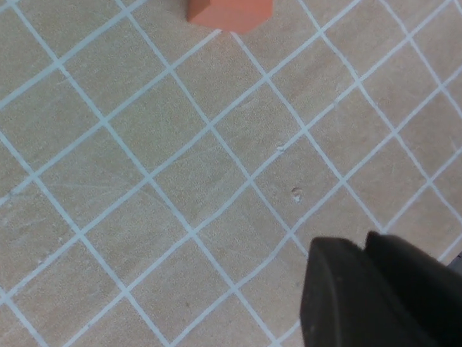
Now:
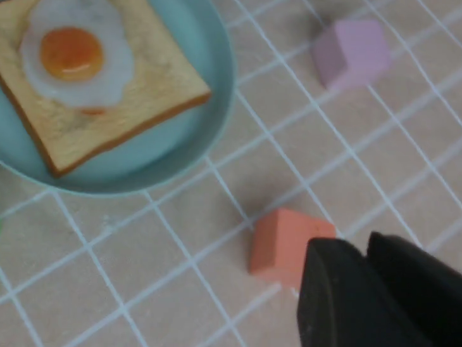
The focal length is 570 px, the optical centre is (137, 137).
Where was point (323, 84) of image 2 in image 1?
out of view
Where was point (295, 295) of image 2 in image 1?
[235, 38]
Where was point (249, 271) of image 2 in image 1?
[188, 18]
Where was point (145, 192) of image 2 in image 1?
out of view
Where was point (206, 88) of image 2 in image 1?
out of view
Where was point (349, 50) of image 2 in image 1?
out of view
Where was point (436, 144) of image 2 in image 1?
out of view
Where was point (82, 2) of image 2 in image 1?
out of view
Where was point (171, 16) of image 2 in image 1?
out of view
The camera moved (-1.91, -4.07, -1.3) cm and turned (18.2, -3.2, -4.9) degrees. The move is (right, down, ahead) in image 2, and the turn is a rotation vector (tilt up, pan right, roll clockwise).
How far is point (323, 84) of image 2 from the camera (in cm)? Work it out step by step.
Match in image 1: out of view, so can't triangulate
Depth by eye ≈ 42.7 cm
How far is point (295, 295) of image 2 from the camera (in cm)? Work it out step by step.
Match in image 1: (235, 38)
Lens distortion: small
Without the rotation = (235, 38) rotated by (-18.2, 3.2, 4.9) degrees = (269, 231)
Parallax in y = 231 - 295 = -64 px
Pixels from centre = 231 - 137 = 94 px
Depth = (focal length · move down - pixels from centre · move ahead) / parallax = (570 · (-4.07) - 94 · (-1.3)) / (-64) = (-2319.9 - (-122.2)) / (-64) = -2197.7 / (-64) = 34.3 cm
